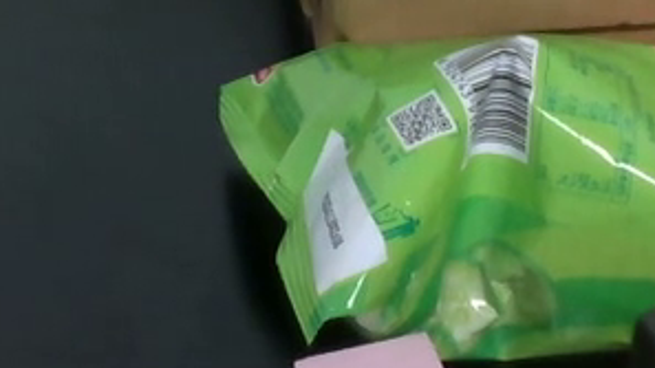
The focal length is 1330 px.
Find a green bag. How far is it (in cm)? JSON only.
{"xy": [503, 197], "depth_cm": 31.0}
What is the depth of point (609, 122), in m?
0.322
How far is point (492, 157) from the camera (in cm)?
31.4
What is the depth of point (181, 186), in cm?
40.2
